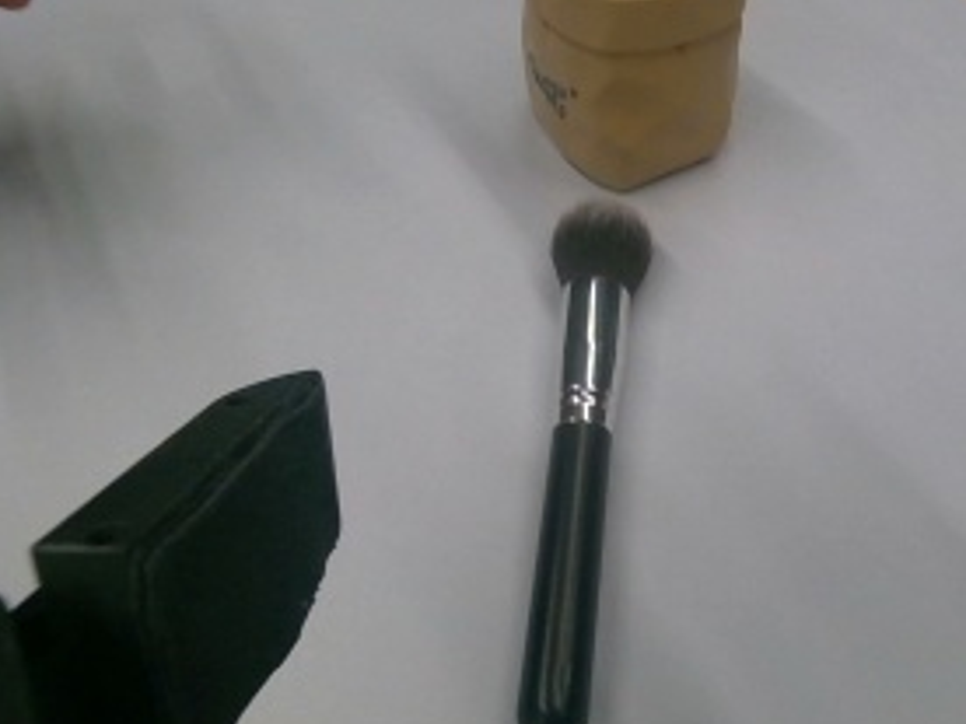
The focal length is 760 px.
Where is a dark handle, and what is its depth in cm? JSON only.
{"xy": [568, 554], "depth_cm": 18.7}
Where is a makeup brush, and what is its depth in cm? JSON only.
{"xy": [600, 243], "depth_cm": 23.9}
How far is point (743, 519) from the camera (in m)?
0.208
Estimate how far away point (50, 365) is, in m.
0.242
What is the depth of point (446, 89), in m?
0.323
